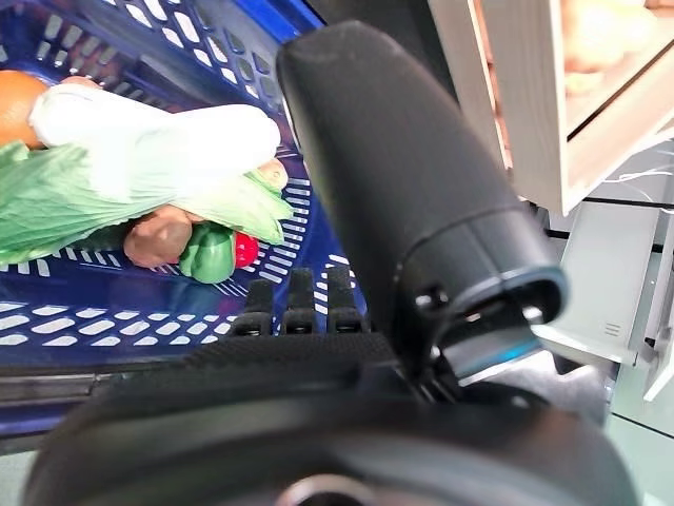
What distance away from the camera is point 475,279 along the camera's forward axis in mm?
53

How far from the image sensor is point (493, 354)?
0.192 feet

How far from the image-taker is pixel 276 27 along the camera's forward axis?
218 millimetres
